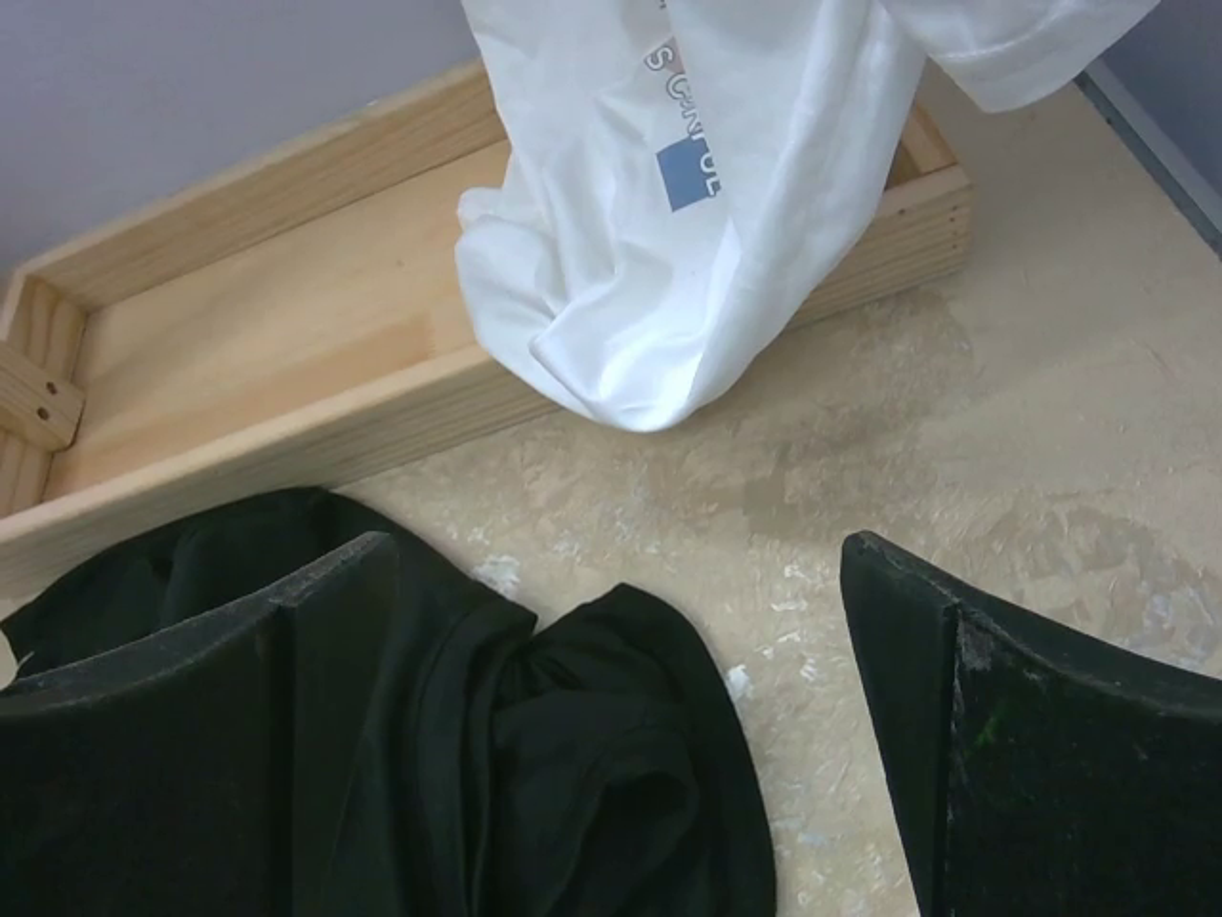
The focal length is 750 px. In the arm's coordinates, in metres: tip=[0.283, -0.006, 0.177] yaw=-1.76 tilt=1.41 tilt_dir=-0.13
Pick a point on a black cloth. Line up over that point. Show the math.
Black cloth: pixel (516, 772)
Going straight down, the gripper lands at: (763, 709)
Offset right in the picture: about -0.081 m
Offset up in the picture: about -0.025 m
Picture right, in the arm's axes = (cos(yaw), sin(yaw)) = (cos(-1.76), sin(-1.76)) = (-0.188, -0.982)
Picture up, in the arm's axes = (-sin(yaw), cos(yaw)) = (0.982, -0.188)
Move = offset right * picture right + offset up * picture up = -0.081 * (-0.188, -0.982) + (-0.025) * (0.982, -0.188) = (-0.009, 0.084) m
Target = tip + move = (0.283, -0.006) + (-0.009, 0.084) = (0.274, 0.078) m
Distance to move = sqrt((-0.009)^2 + 0.084^2) = 0.084 m
Lined up before moving (within 0.02 m)? 0.084 >= 0.02, so no
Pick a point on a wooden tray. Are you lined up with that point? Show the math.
Wooden tray: pixel (260, 333)
Going straight down, the gripper lands at: (763, 709)
Offset right in the picture: about -0.298 m
Offset up in the picture: about 0.250 m
Picture right, in the arm's axes = (cos(yaw), sin(yaw)) = (cos(-1.76), sin(-1.76)) = (-0.188, -0.982)
Picture up, in the arm's axes = (-sin(yaw), cos(yaw)) = (0.982, -0.188)
Move = offset right * picture right + offset up * picture up = -0.298 * (-0.188, -0.982) + 0.250 * (0.982, -0.188) = (0.302, 0.246) m
Target = tip + move = (0.283, -0.006) + (0.302, 0.246) = (0.585, 0.240) m
Distance to move = sqrt(0.302^2 + 0.246^2) = 0.390 m
Lined up (within 0.02 m)? 0.390 >= 0.02, so no
